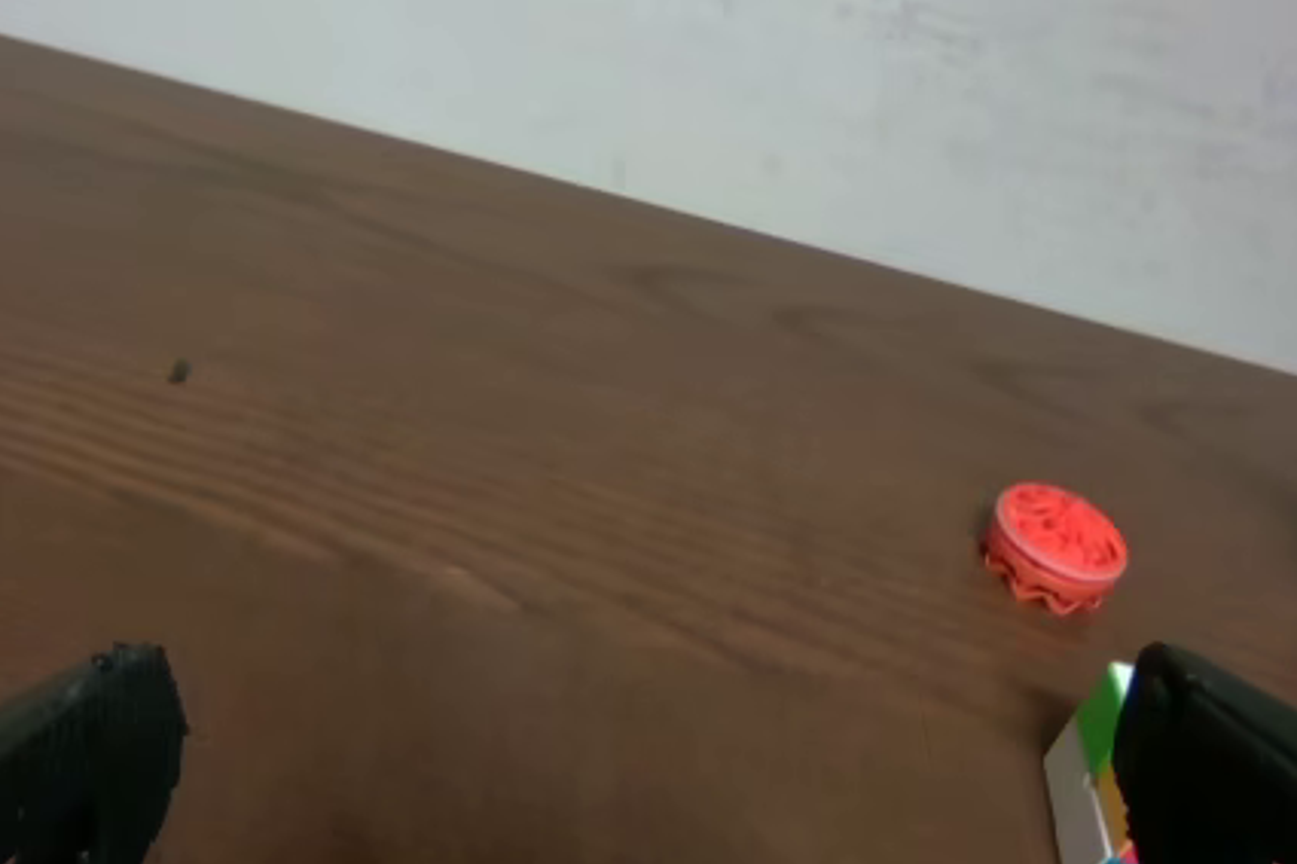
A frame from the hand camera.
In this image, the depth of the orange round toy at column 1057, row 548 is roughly 37.6 centimetres.
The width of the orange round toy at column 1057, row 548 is 5.0 centimetres.
